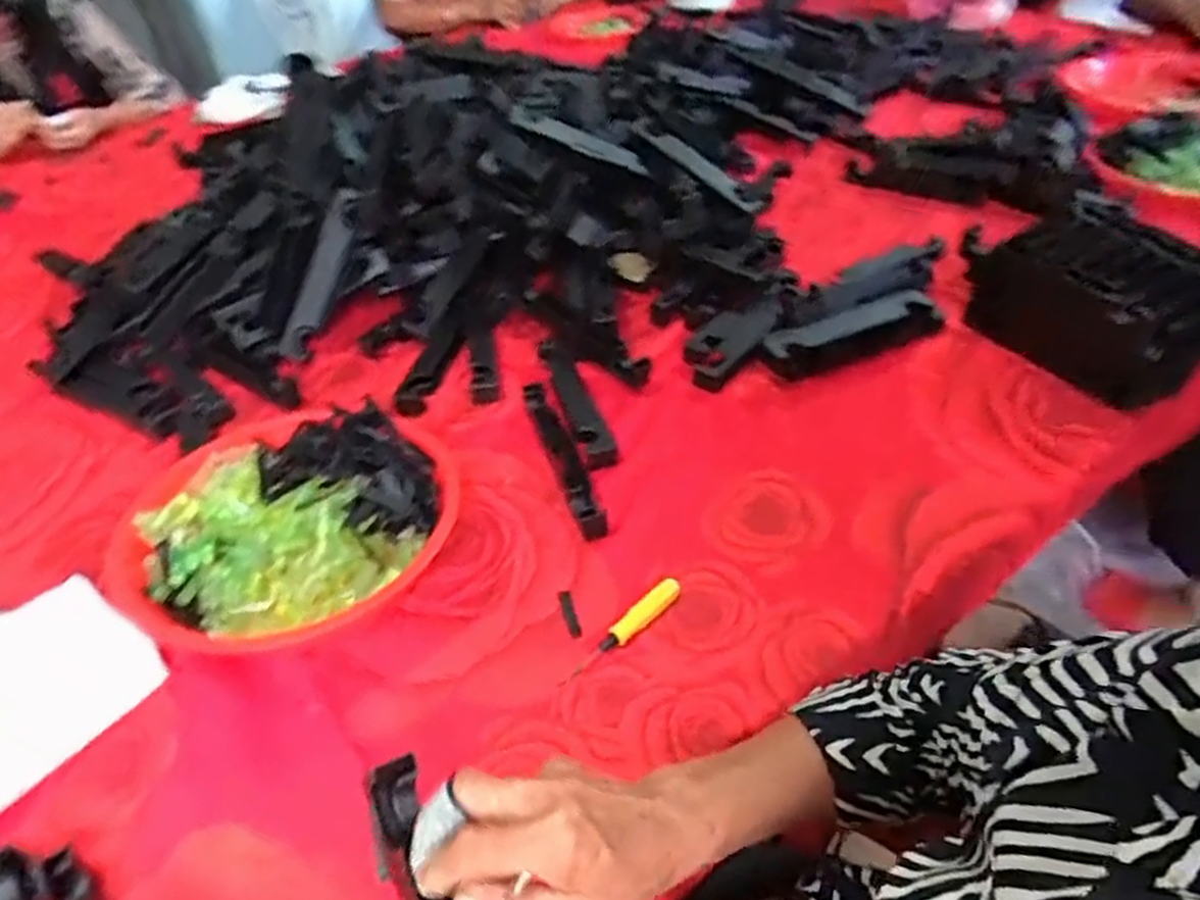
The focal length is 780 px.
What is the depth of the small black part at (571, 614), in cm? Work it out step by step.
Edge pixels: (562, 590), (576, 638)
Physical size parallel to the image plane ~ 3.9 cm
Apparent size = sqrt((576 - 562)**2 + (638 - 590)**2) = 50 px
Depth = focal length * physical size / apparent size = 780 * 3.9 / 50 = 60.8 cm
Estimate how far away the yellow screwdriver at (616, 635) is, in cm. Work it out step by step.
Edge pixels: (568, 681), (679, 581)
Physical size parallel to the image plane ~ 11.2 cm
Apparent size = sqrt((679 - 568)**2 + (681 - 581)**2) = 149 px
Depth = focal length * physical size / apparent size = 780 * 11.2 / 149 = 58.6 cm
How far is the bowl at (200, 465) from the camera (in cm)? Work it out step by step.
Edge pixels: (122, 614), (450, 451)
Physical size parallel to the image plane ~ 29.8 cm
Apparent size = sqrt((450 - 122)**2 + (614 - 451)**2) = 366 px
Depth = focal length * physical size / apparent size = 780 * 29.8 / 366 = 63.5 cm
